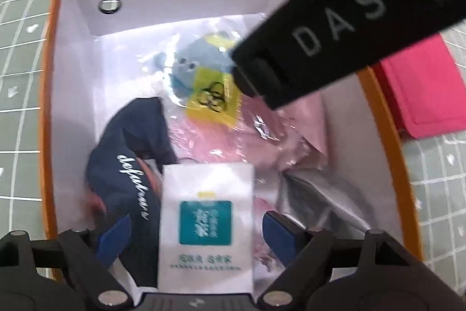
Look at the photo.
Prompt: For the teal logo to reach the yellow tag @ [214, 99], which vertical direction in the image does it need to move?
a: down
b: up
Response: b

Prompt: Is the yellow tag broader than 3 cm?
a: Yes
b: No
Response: a

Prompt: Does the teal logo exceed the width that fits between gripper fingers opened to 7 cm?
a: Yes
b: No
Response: b

